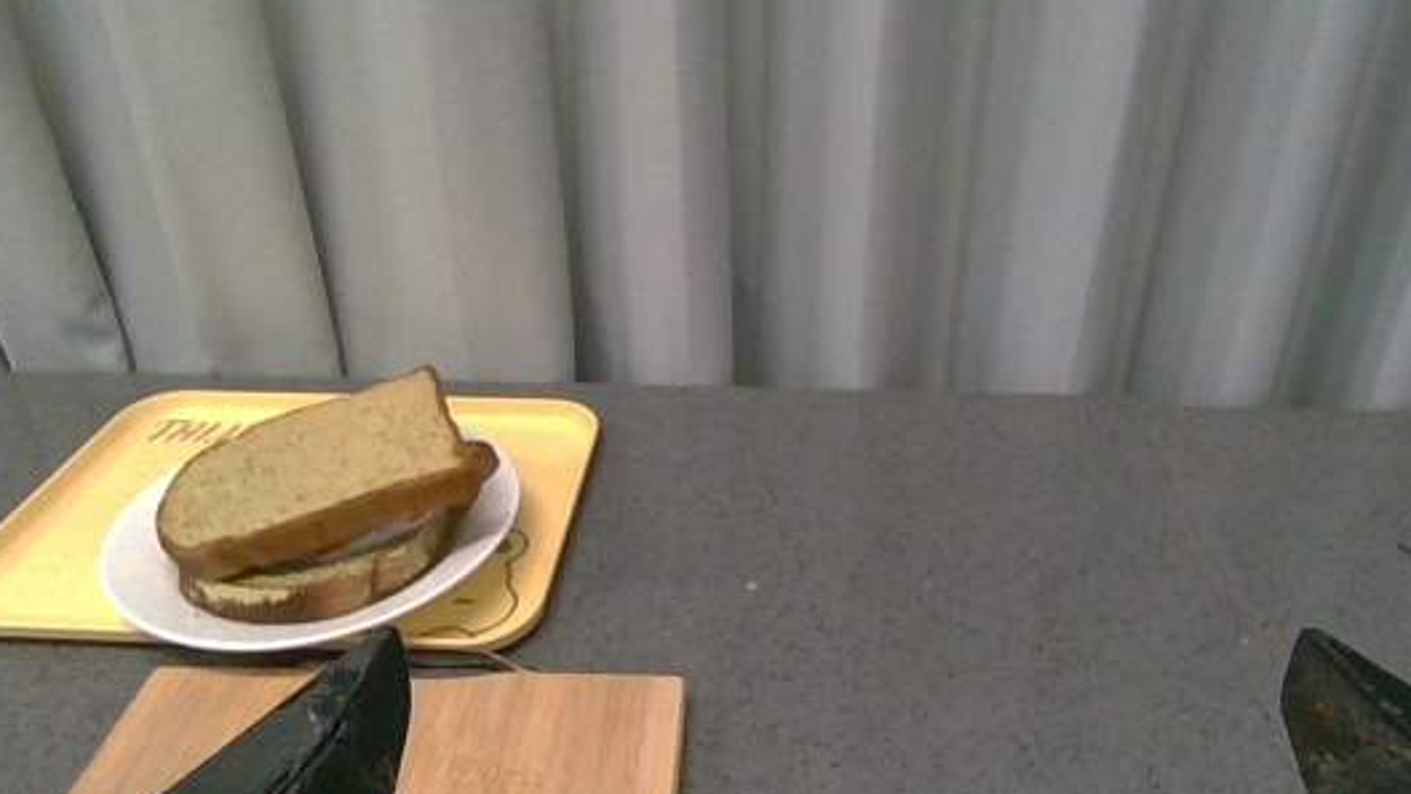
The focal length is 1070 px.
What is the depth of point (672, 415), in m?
0.706
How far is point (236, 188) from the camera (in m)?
0.662
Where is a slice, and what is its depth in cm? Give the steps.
Pixel: (327, 471)
Endpoints: (159, 531), (458, 432)
Size in the image = √((458 − 159)² + (531 − 432)²) = 315 px
True size ≈ 14.4 cm
Depth = focal length × true size ÷ size in the image = 1070 × 14.4 ÷ 315 = 48.9 cm
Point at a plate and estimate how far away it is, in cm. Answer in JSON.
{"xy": [137, 576], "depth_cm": 51.5}
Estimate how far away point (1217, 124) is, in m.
0.662
